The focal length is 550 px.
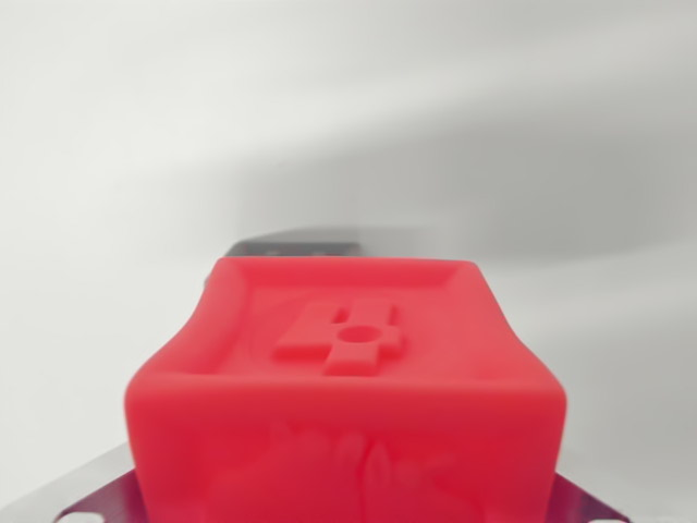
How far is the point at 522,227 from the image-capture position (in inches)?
9.39

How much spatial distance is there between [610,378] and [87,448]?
0.254 metres

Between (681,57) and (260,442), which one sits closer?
(260,442)

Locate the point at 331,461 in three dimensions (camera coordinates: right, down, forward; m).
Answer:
(-0.003, 0.026, 0.072)

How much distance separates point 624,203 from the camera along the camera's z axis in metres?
0.235

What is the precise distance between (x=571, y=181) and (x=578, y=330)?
2.71 inches

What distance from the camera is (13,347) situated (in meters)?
0.258

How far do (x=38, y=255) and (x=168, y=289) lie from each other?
58mm

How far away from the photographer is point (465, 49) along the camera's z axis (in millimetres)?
219

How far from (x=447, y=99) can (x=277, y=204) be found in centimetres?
8.3

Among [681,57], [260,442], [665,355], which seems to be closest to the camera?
[260,442]

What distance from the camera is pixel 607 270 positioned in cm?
24.4

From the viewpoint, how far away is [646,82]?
0.221m

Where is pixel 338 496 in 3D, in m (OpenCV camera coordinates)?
(-0.003, 0.031, 0.074)

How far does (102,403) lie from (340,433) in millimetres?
235

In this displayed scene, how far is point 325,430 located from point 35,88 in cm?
22.0

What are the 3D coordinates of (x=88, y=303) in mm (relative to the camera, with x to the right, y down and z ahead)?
(-122, 18, 252)

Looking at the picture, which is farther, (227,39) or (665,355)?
(665,355)

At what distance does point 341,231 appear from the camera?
0.240 metres

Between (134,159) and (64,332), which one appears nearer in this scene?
(134,159)

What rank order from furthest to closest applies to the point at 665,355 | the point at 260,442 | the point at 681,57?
the point at 665,355 → the point at 681,57 → the point at 260,442

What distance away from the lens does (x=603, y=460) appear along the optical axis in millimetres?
272

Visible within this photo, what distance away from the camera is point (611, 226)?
0.238 m
